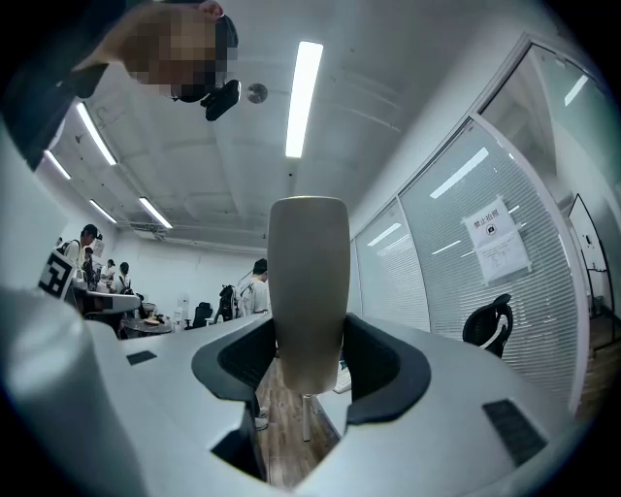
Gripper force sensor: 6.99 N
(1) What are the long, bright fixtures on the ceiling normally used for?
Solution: They are used to light up the room.
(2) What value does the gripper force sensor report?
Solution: 6.99 N
(3) What's the camera depth reading for the point at (309, 282)?
Solution: 8 centimetres.
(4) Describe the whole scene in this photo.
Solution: A gripper with dark jaws holds a pale, rounded object upright in the middle of a wide fisheye view. Around it is a white-walled indoor room with ceiling lights, a glass partition on the right and several people in the background on the left. Another person, whose face is pixelated, leans in at the top left.
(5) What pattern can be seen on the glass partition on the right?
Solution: It has a pattern of fine horizontal stripes.
